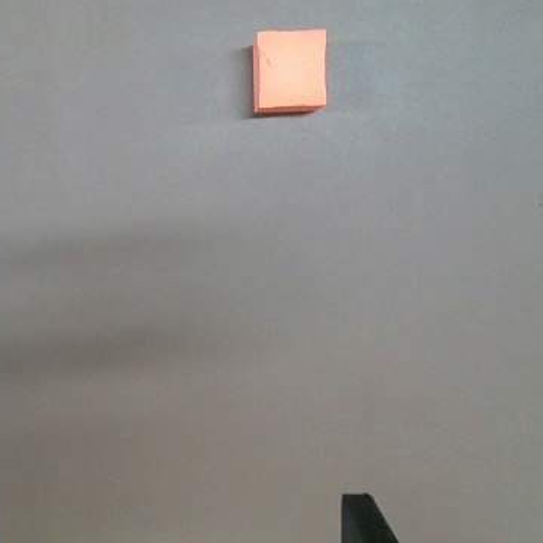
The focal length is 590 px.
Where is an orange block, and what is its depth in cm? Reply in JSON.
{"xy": [287, 56], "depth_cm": 51.1}
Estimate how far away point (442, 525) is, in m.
0.66
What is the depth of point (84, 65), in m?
0.55
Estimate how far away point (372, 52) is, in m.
0.55
